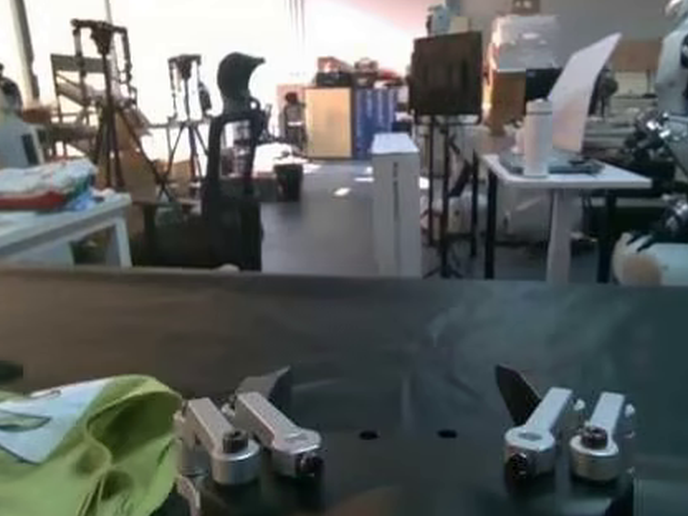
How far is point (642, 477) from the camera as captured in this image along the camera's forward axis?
1.105 ft

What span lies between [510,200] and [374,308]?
3.224m

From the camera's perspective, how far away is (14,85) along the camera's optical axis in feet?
9.315

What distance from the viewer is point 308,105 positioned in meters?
8.015

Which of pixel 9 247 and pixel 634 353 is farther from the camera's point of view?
pixel 9 247

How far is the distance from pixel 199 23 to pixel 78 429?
25.221 feet

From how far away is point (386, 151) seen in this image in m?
1.330

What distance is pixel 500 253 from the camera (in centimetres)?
336.0

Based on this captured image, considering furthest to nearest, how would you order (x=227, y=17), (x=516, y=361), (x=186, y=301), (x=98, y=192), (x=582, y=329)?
(x=227, y=17) → (x=98, y=192) → (x=186, y=301) → (x=582, y=329) → (x=516, y=361)

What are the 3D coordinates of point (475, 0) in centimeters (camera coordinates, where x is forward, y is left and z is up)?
(694.2, -171.5, 334.0)

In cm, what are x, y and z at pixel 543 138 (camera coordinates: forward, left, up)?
(136.6, -51.1, 30.7)

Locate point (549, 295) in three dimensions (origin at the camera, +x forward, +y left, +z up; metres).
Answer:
(0.639, -0.246, -0.044)

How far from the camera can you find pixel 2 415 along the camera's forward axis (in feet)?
1.128

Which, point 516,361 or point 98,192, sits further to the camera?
point 98,192

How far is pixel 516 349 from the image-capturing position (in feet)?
1.675

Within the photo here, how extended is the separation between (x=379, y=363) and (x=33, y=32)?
18.087ft

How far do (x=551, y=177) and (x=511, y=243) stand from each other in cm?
223.5

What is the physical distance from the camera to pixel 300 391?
0.459 metres

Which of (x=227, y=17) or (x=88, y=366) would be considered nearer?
(x=88, y=366)

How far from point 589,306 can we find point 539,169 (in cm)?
87.4

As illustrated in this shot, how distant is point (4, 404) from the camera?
0.352 metres

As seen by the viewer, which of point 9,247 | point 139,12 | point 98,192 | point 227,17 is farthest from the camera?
point 227,17

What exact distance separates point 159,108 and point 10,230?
5820mm
